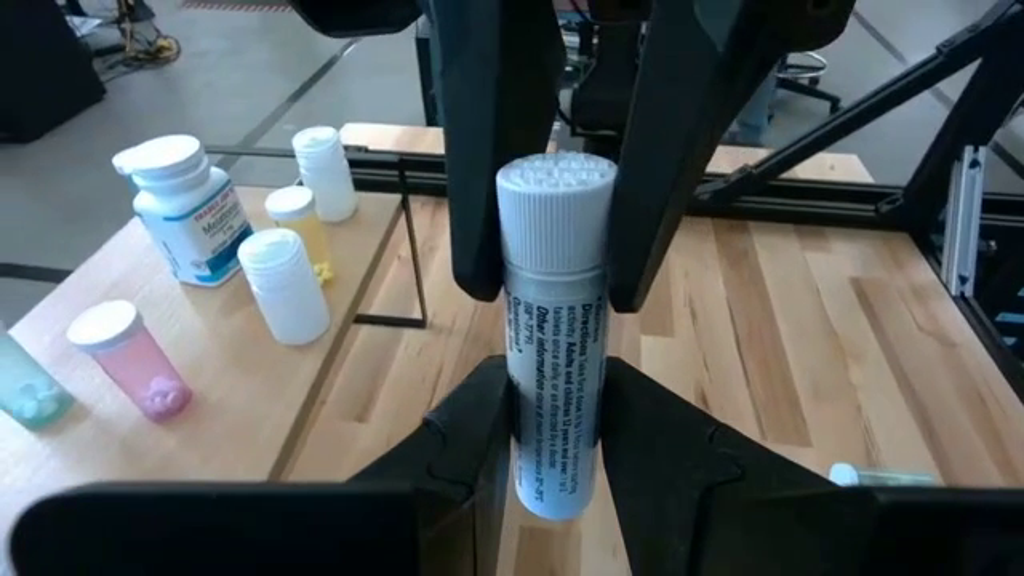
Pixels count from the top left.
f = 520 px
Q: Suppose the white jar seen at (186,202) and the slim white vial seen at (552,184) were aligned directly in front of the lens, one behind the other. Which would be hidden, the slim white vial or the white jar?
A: the white jar
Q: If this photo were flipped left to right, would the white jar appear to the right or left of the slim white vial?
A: right
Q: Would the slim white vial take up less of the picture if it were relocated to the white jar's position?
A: yes
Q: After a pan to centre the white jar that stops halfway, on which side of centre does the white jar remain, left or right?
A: left
